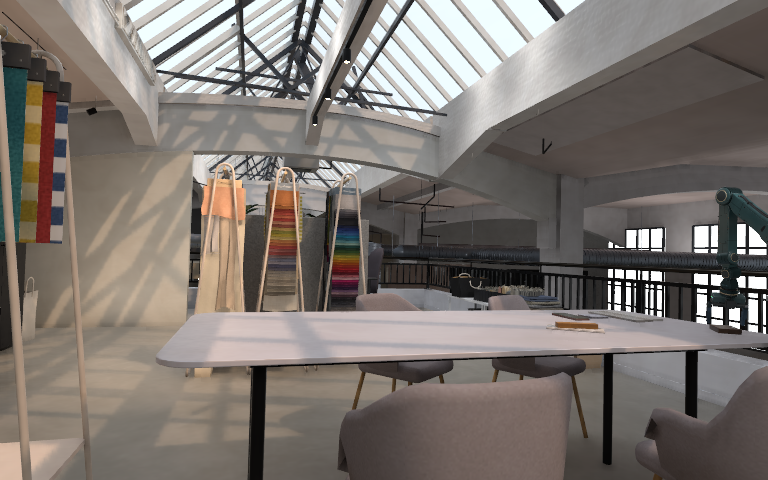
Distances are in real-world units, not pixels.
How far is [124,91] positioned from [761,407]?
5.39 meters

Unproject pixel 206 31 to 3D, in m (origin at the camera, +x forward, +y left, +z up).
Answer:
(6.097, 2.278, 2.675)

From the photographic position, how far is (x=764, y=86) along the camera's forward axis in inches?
161.15

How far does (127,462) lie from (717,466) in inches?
93.84

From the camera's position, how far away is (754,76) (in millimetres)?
3933

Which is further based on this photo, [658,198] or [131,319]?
[658,198]

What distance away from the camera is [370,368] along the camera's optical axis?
2.52 metres

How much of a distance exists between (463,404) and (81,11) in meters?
4.00

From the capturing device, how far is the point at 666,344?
1664 millimetres

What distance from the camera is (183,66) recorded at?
21.992 ft

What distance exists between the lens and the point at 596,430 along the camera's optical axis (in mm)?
2867

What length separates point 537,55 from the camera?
15.913ft

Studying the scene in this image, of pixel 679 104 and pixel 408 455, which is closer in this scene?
pixel 408 455

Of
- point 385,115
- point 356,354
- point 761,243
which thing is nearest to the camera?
point 356,354

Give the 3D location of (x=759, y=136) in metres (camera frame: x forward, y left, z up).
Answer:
(5.001, -3.952, 1.089)

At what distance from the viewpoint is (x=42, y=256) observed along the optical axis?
5.91 meters

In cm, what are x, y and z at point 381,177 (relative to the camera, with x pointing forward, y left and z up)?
(1060.0, 5.6, 139.4)

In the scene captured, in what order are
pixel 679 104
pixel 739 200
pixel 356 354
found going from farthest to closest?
pixel 679 104 > pixel 739 200 > pixel 356 354

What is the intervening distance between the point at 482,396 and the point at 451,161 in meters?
6.22

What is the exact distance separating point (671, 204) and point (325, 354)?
18.10m

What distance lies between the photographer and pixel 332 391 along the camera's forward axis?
11.568 ft

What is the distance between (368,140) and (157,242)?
10.627ft

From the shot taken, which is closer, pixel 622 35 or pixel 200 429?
pixel 200 429
